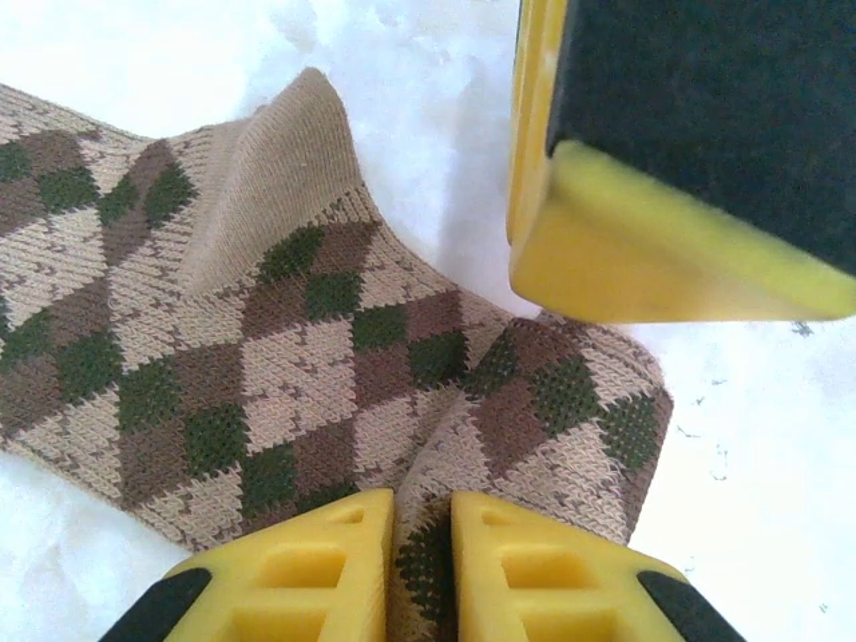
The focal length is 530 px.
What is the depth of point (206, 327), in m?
0.108
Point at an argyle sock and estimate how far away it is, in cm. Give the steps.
Location: (268, 360)
Endpoints: (187, 549), (373, 204)
Apparent span = sqrt((373 - 187)**2 + (549 - 204)**2) = 392 px
Real span ~ 8.1 cm
Distance from the camera = focal length * real span / apparent span = 530 * 8.1 / 392 = 11.0 cm
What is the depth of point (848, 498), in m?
0.119
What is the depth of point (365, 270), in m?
0.119
